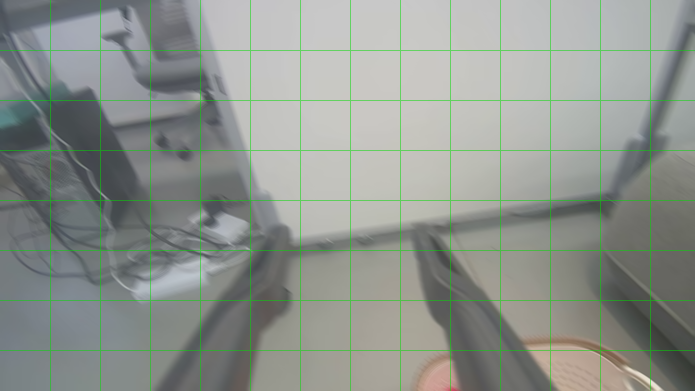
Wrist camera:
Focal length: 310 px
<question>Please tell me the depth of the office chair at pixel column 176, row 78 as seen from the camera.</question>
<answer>1718 mm</answer>
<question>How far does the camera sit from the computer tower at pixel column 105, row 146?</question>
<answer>1329 mm</answer>
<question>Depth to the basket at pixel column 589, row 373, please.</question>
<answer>407 mm</answer>
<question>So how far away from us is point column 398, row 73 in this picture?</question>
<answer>632 mm</answer>
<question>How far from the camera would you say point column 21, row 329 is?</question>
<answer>797 mm</answer>
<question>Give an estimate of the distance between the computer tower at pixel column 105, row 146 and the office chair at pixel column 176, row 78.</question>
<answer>588 mm</answer>
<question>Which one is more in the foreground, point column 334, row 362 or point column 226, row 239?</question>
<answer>point column 334, row 362</answer>
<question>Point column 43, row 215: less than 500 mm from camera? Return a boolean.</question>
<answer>false</answer>
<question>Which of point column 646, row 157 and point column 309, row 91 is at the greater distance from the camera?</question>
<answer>point column 646, row 157</answer>
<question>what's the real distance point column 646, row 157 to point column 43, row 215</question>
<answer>1897 mm</answer>
